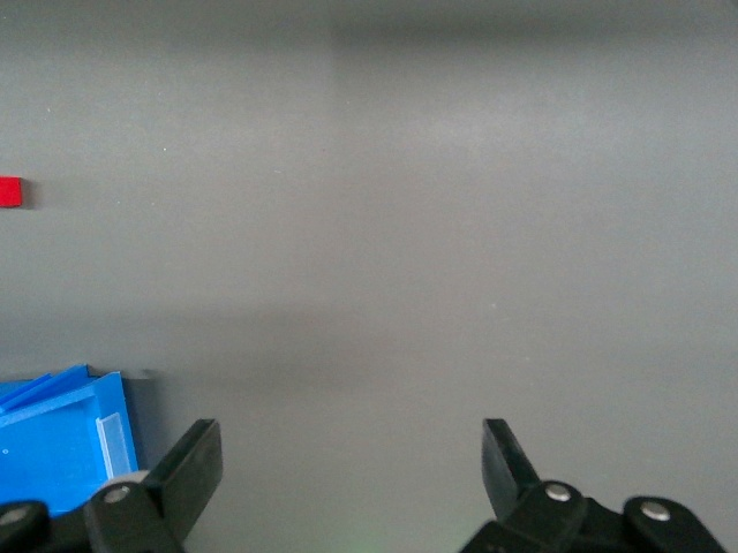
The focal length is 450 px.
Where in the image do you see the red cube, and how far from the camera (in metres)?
(10,191), 0.553 metres

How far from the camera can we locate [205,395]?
0.614m

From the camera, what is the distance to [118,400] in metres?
0.586

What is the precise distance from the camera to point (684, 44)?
1.657 feet

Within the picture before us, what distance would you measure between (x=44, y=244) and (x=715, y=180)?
0.847m

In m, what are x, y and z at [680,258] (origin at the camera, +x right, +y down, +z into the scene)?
(0.388, -0.025, 0.555)

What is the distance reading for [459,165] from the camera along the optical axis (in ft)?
1.775

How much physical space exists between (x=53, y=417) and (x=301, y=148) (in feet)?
1.652

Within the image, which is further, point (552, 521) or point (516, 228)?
point (516, 228)

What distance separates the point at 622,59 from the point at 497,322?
34.2cm

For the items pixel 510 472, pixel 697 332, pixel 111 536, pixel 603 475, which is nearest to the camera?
pixel 111 536

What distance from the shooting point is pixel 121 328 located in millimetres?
597

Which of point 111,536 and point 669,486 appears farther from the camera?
point 669,486

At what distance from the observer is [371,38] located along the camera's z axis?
0.514 meters

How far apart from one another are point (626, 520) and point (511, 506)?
0.028m

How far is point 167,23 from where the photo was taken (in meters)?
0.518

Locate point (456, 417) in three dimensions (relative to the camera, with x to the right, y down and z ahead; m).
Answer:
(0.115, 0.191, 0.609)

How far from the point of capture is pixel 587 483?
24.53 inches
